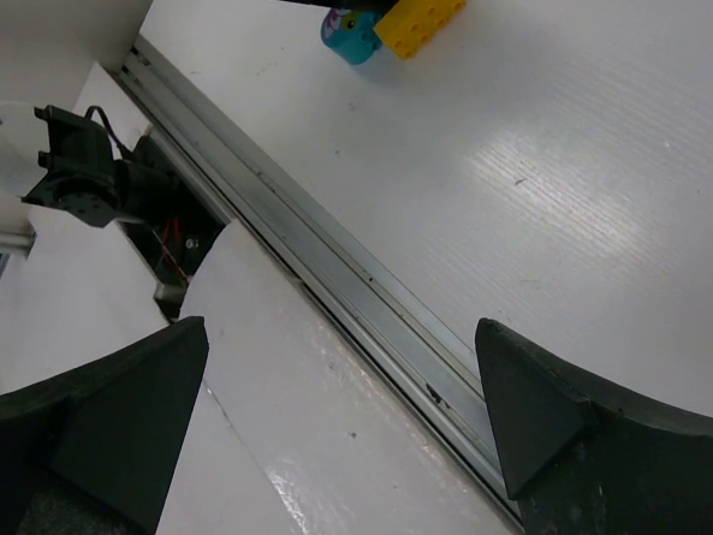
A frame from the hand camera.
* **depth at the surface at (x=10, y=421):** 6.9 centimeters.
* **which farther the surface at (x=608, y=176) or the surface at (x=189, y=459):** The surface at (x=189, y=459).
* **distant one of the surface at (x=167, y=285), the surface at (x=297, y=21):** The surface at (x=167, y=285).
* **range to the surface at (x=362, y=275):** 38.6 centimeters.
* **the surface at (x=696, y=369) range from camera:** 25.1 centimeters.
